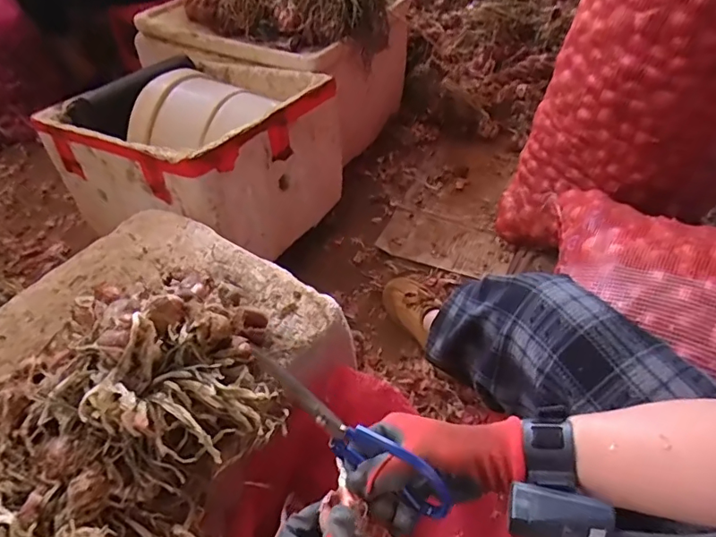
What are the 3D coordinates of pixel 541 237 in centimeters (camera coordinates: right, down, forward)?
(42.2, -7.1, 114.7)

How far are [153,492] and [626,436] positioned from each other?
1.361 feet

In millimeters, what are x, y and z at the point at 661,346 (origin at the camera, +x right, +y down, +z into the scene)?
(274, 71, 451)

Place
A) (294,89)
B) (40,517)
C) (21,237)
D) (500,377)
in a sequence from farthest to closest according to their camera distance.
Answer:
1. (21,237)
2. (294,89)
3. (500,377)
4. (40,517)

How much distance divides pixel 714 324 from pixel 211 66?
47.61 inches

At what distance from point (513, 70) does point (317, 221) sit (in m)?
1.13

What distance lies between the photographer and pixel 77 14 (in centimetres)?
179.8

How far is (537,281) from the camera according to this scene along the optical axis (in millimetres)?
509

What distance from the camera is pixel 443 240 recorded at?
124.0 centimetres

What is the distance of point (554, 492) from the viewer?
36.7 centimetres

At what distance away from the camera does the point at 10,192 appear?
1.45m

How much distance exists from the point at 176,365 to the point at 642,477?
410mm

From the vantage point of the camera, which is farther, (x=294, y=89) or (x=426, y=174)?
(x=426, y=174)

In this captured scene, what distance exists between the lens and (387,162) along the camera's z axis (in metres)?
1.54

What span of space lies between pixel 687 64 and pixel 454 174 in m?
0.73

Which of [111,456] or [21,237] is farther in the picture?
[21,237]

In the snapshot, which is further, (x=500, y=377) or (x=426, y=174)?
(x=426, y=174)

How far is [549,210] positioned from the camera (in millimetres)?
1094

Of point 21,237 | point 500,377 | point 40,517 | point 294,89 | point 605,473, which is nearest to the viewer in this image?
point 605,473

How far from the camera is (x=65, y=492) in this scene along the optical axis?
1.465ft

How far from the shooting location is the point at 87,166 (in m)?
1.00

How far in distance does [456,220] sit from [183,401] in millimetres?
963

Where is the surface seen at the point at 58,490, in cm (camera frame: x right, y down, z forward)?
(-27.5, 20.4, 45.8)
